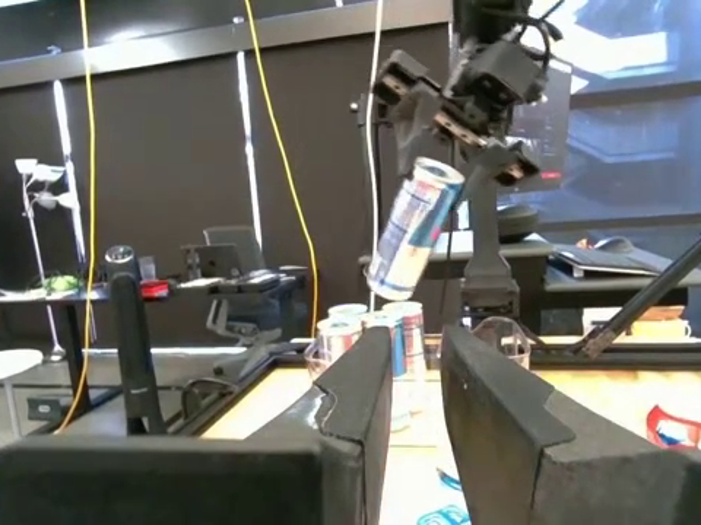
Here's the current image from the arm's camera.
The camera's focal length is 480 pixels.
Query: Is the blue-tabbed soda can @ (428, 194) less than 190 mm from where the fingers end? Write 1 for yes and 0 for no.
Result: 0
